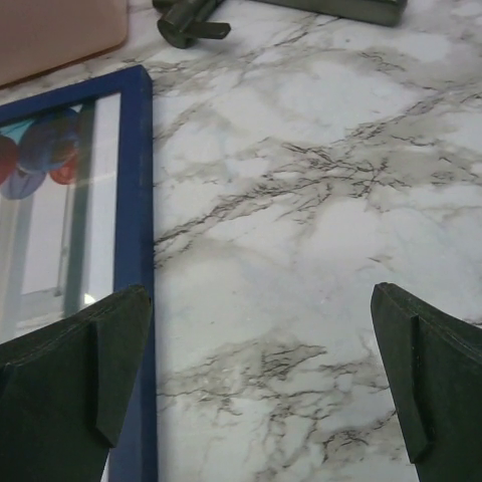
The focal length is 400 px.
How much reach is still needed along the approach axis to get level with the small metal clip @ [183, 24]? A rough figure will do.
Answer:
About 29cm
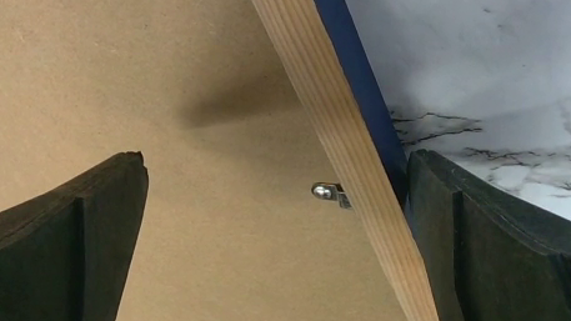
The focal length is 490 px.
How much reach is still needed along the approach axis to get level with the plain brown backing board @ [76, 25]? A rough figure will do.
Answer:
About 4cm
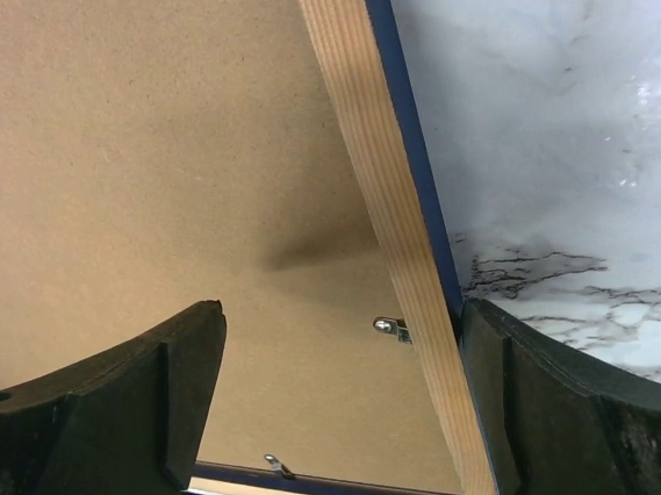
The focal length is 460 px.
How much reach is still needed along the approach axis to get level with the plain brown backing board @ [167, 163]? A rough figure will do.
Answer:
About 4cm
